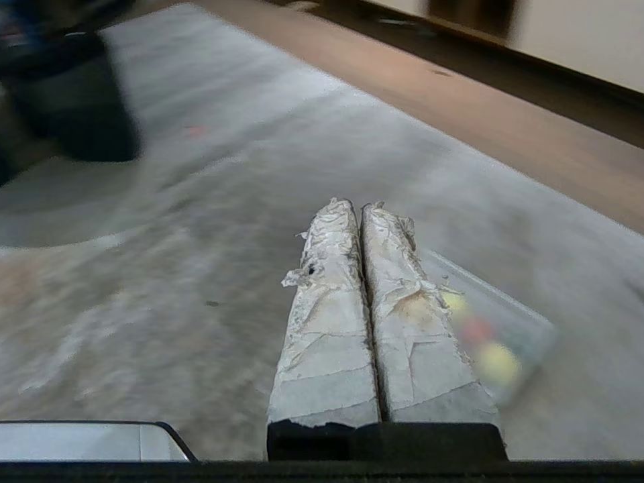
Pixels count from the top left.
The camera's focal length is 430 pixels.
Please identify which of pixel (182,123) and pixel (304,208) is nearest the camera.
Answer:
Pixel (304,208).
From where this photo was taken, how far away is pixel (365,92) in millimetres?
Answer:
~1409 millimetres.
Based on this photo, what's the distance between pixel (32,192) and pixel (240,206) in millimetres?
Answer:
~611 millimetres.
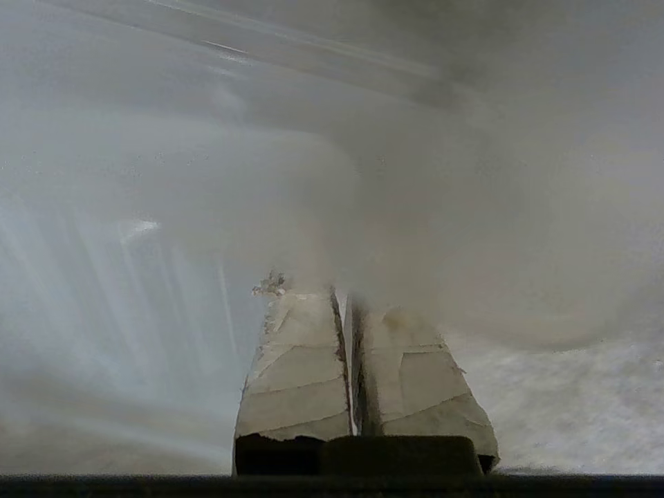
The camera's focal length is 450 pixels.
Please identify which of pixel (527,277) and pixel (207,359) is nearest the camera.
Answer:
Pixel (527,277).
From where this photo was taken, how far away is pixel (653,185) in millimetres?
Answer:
~137 millimetres.
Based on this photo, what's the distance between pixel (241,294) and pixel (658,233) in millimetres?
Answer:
~148 millimetres.
